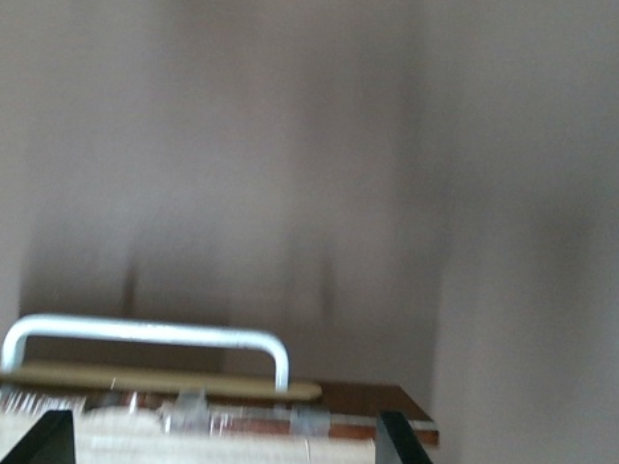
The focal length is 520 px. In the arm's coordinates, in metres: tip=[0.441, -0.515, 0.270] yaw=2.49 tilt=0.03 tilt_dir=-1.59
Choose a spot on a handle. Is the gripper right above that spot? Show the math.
Handle: at (66, 326)
Going straight down, the gripper lands at: (252, 280)
Gap right in the image ≈ -0.131 m
Gap up in the image ≈ -0.018 m
Image right, in the arm's axes = (cos(yaw), sin(yaw)) = (cos(2.49), sin(2.49)) = (-0.795, 0.606)
Image up, in the arm's axes = (-sin(yaw), cos(yaw)) = (-0.606, -0.795)
Move = gap right × image right + gap up × image up = -0.131 × (-0.795, 0.606) + (-0.018) × (-0.606, -0.795) = (0.115, -0.065) m
Goal = tip + move = (0.441, -0.515) + (0.115, -0.065) = (0.556, -0.580) m
Length of the move = √(0.115² + (-0.065)²) = 0.132 m
Lined up (within 0.02 m)? 0.132 ≥ 0.02, so no
